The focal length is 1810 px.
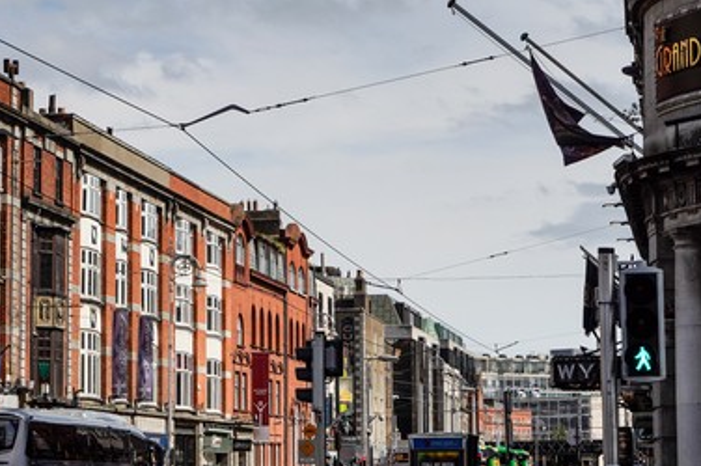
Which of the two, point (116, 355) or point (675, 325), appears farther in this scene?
point (116, 355)

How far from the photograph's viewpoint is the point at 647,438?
162 feet

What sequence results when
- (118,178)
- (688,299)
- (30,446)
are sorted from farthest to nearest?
1. (118,178)
2. (30,446)
3. (688,299)

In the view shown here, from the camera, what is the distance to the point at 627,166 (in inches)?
1120

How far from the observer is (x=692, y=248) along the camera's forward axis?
27.7m

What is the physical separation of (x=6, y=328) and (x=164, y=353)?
18510 mm

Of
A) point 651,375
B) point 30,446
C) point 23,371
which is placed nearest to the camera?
point 651,375

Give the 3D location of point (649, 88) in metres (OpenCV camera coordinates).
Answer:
(4.84, -2.34, 29.17)

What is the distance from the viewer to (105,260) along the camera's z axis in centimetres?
7036

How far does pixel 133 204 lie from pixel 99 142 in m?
5.23

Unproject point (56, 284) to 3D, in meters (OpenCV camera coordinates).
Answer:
(-10.40, 1.82, 63.99)

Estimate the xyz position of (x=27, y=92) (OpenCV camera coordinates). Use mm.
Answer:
(-11137, -4847, 62174)

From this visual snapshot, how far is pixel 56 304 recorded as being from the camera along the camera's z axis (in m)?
63.4

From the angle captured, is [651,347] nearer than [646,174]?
Yes

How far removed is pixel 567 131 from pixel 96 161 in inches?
1685

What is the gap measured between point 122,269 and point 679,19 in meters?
47.1

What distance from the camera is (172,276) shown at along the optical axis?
7892 cm

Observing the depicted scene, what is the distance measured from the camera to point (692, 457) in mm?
27422

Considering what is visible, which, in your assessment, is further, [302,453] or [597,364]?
[302,453]

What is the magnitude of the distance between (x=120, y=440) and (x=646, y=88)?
26.0m

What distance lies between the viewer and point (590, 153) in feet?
93.9

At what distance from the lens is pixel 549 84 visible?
95.1ft

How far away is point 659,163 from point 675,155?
457mm
